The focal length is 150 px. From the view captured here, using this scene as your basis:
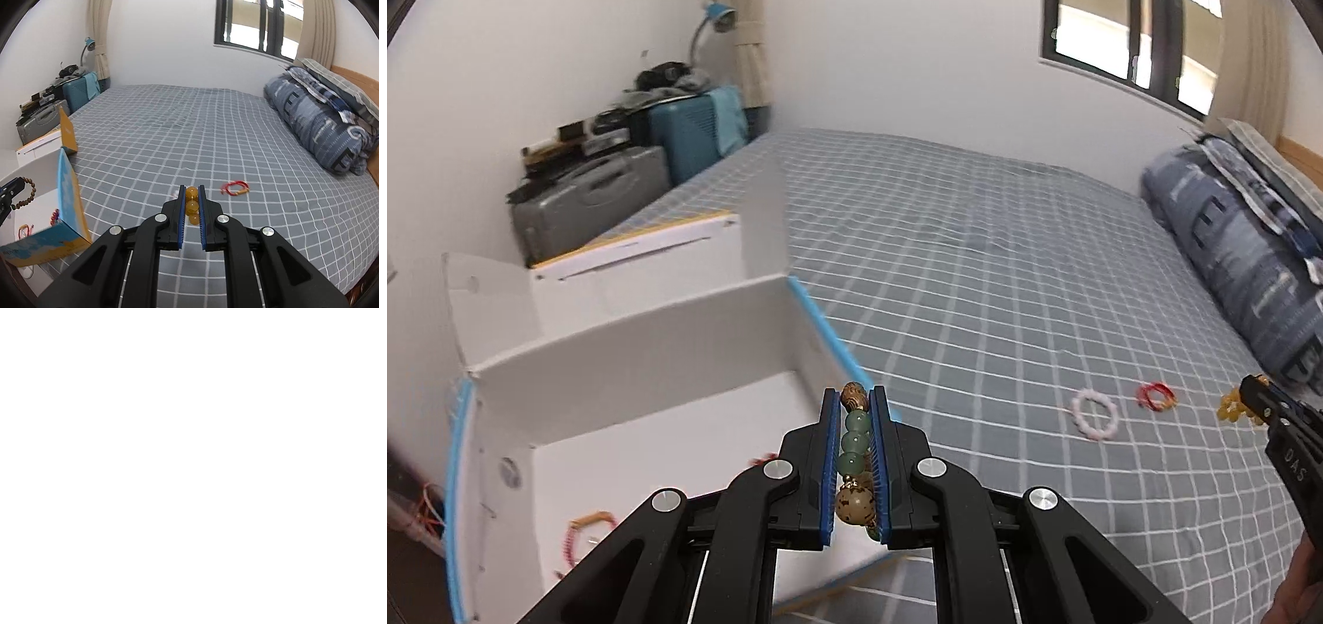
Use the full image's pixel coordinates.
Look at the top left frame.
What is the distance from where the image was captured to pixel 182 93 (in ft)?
3.33

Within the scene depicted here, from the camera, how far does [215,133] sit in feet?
2.10

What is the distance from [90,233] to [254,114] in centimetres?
97.3

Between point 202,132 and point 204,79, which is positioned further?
point 204,79

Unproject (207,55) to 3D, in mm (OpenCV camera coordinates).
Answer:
(108, -777, 947)

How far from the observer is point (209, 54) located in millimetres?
942

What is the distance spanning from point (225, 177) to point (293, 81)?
0.85 meters

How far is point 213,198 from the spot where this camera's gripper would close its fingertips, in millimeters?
230

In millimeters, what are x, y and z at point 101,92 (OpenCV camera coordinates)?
(-813, -543, 1024)

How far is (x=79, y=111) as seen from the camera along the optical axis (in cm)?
77.6

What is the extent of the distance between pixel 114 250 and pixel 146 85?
127.6cm

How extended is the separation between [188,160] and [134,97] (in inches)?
30.66

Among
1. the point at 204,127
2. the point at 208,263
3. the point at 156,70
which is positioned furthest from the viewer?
the point at 156,70

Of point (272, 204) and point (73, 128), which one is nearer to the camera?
point (272, 204)

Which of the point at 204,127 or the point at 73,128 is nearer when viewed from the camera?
the point at 73,128

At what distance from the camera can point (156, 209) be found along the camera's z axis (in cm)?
30.3

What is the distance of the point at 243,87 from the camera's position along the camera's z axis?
1062 mm

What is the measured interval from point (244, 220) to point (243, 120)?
2.062ft

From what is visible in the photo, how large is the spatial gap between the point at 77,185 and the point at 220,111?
799 mm

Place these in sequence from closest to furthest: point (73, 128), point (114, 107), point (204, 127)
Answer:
point (73, 128) → point (204, 127) → point (114, 107)

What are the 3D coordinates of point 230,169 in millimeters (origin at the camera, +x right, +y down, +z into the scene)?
(111, 47, 438)

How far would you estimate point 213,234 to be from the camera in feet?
0.21

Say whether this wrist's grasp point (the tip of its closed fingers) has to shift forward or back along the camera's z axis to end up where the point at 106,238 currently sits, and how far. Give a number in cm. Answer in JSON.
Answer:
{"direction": "back", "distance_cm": 7.8}

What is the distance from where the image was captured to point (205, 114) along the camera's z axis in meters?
0.81

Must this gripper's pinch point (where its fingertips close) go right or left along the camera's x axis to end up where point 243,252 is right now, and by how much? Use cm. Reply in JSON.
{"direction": "right", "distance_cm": 1.9}

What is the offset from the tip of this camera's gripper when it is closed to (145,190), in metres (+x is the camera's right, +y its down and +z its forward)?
(-0.124, 0.055, 0.217)

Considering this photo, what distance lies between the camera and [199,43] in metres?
0.90
